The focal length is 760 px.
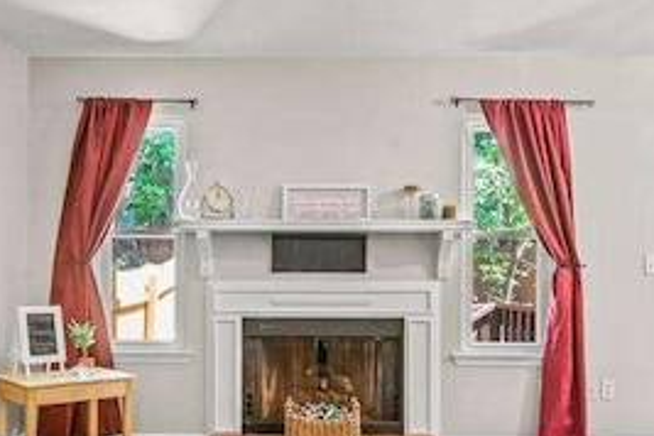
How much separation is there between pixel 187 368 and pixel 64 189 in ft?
4.46

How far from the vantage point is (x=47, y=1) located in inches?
154

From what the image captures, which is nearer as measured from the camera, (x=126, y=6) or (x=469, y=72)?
(x=126, y=6)

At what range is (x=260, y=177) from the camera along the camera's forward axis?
487cm

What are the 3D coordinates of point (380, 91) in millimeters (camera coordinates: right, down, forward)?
(329, -764, 4930)

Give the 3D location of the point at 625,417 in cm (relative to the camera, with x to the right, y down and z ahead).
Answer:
(187, 126, 473)

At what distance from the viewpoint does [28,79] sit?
16.0ft

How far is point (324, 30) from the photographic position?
4419 millimetres

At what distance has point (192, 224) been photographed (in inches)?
182

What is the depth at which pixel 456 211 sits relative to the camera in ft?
15.9

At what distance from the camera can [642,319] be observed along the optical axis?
4812mm

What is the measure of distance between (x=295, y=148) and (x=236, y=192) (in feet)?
1.51

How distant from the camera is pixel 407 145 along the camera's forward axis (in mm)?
4904

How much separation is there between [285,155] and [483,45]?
135 centimetres

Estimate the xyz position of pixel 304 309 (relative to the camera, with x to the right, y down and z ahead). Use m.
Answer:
(-0.14, 0.58, 4.70)

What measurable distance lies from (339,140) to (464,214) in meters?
0.91

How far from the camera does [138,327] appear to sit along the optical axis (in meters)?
4.81

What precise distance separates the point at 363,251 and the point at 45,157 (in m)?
2.09

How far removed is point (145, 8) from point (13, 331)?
6.83ft

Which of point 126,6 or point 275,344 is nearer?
point 126,6
